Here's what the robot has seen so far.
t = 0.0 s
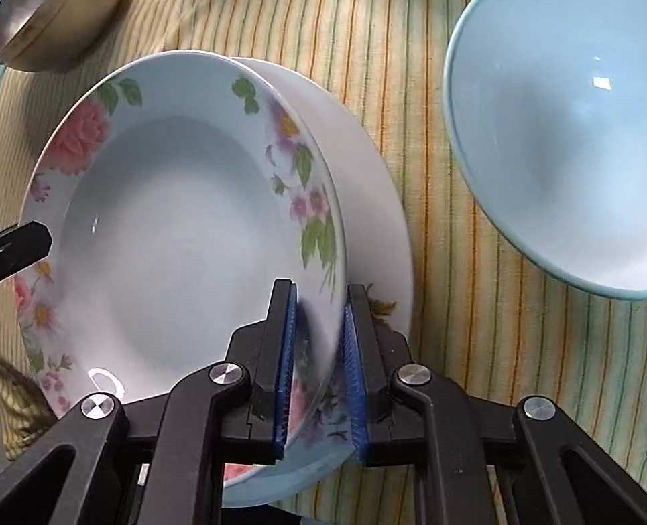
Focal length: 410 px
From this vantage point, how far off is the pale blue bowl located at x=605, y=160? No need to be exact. Maybe 5 in.
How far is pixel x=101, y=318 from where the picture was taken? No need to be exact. Roughly 7 in from the viewpoint.
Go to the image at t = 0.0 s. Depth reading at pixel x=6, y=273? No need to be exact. 5 in or so.
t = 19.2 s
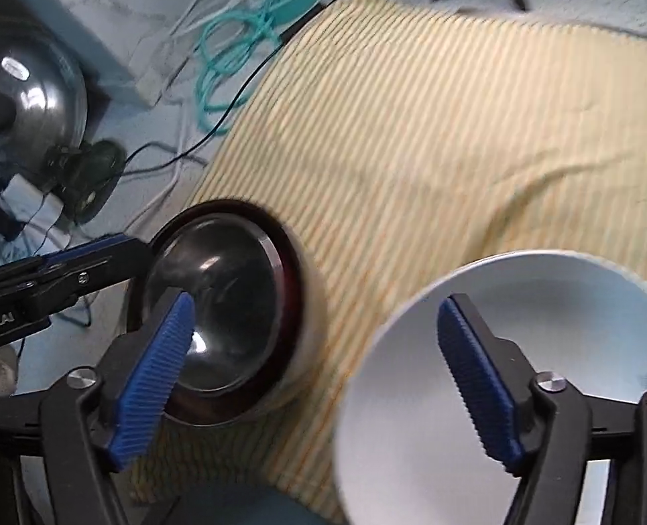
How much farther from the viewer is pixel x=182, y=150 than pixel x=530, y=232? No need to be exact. Roughly 8 in farther from the camera.
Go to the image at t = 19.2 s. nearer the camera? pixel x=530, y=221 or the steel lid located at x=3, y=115 Pixel x=530, y=221 is in front.
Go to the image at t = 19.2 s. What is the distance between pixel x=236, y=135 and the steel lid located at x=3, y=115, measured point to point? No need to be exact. roughly 16 in
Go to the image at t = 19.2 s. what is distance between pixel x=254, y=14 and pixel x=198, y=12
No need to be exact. 5 in or so.
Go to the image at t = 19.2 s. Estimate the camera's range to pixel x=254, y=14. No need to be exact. Roughly 18 in.
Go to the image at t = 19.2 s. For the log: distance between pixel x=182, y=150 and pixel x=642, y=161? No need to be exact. ~18 in
